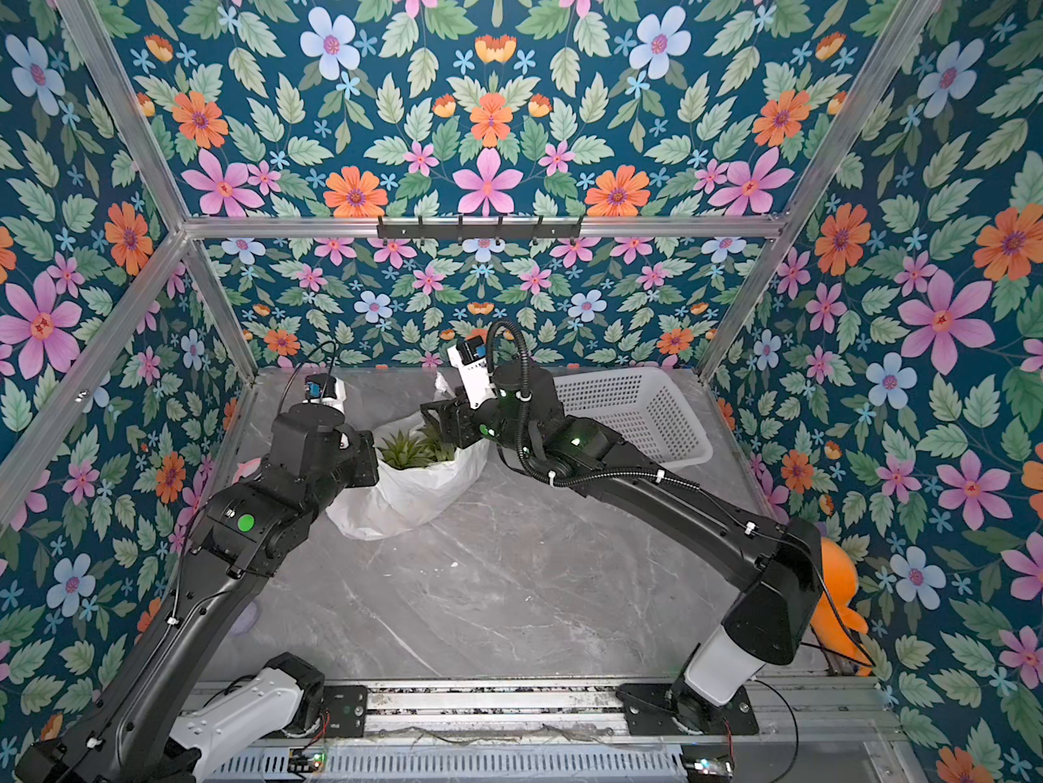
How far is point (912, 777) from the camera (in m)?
0.709
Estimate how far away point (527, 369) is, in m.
0.514
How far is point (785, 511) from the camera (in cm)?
99.7
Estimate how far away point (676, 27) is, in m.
0.713
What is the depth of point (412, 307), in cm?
111.8
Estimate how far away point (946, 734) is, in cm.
67.6
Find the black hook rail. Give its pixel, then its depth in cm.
(420, 229), 93.9 cm
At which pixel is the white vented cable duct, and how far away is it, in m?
(605, 763), 0.712 m
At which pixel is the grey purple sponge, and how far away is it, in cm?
(248, 618), 82.2 cm
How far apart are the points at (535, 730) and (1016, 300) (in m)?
0.855
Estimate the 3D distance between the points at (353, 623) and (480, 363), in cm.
53.3
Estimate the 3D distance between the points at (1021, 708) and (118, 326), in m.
1.331
